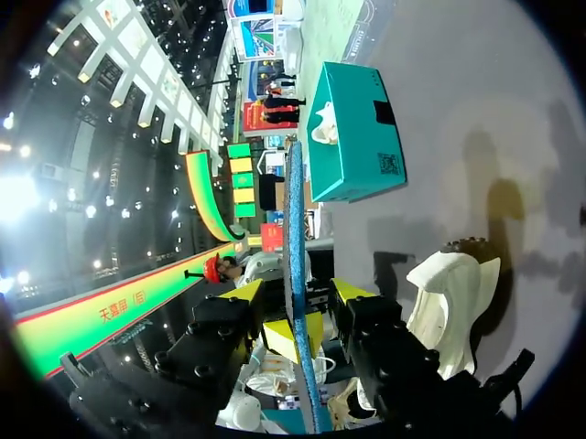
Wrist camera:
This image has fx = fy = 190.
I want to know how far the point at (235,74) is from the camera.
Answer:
It's 704.0 cm away.
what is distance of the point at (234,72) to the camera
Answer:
Roughly 698.3 cm.
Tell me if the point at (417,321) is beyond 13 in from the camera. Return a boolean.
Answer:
False
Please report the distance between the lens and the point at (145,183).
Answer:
Depth: 461.8 cm.
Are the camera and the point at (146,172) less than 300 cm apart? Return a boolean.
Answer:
False
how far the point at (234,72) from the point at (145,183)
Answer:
That's roughly 628.5 cm.
